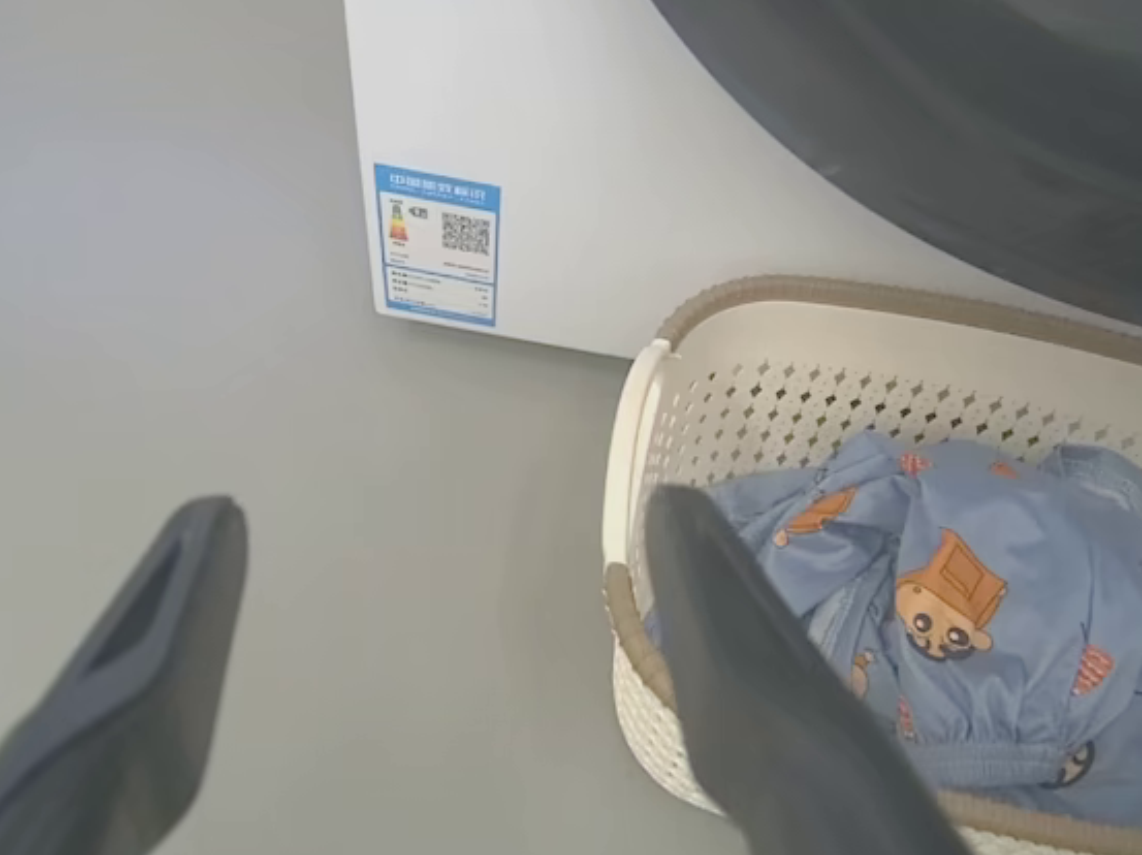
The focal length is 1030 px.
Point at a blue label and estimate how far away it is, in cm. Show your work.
Pixel: (434, 244)
Endpoints: (381, 244), (499, 247)
Size in pixels = √((499 - 381)² + (247 - 244)²) = 118 px
True size ≈ 6.4 cm
Distance = focal length · true size / size in pixels = 1030 · 6.4 / 118 = 55.9 cm
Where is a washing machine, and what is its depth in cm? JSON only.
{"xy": [494, 32], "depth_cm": 42.5}
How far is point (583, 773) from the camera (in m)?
0.457
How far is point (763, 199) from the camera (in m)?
0.461
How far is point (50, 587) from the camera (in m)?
0.504
